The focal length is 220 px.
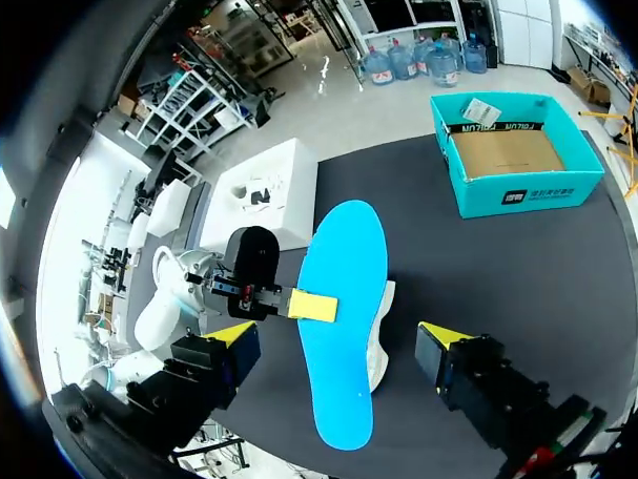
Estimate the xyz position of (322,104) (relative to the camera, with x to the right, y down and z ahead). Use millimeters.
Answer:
(5, -1638, 2321)

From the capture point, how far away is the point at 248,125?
2926 mm

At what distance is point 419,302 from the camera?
0.425 m

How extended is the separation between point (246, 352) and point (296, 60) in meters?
5.298

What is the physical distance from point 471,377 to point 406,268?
1.449 feet

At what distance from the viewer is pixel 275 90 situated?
3175 mm

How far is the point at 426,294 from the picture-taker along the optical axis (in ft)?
1.391

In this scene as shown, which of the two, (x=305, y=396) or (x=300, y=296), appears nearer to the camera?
(x=300, y=296)

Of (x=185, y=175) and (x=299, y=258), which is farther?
(x=185, y=175)

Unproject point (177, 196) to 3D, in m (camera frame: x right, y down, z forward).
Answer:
(-0.939, -0.283, 1.219)

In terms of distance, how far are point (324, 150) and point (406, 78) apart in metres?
1.306

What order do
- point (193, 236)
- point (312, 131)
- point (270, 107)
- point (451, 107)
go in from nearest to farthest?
point (451, 107), point (193, 236), point (312, 131), point (270, 107)

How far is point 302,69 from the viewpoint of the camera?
318.5 cm

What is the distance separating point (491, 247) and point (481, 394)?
473 mm

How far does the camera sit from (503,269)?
0.348 m

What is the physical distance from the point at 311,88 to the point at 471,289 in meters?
3.256

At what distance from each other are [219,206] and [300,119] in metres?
2.106

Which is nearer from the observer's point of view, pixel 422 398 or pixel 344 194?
pixel 422 398

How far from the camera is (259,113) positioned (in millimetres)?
2780

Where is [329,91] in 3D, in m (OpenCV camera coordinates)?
(0.093, -1.906, 2.388)

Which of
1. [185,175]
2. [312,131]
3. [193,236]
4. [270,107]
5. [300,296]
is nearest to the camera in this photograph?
[300,296]

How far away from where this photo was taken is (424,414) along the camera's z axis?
31.8 cm

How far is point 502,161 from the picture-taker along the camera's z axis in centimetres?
41.1
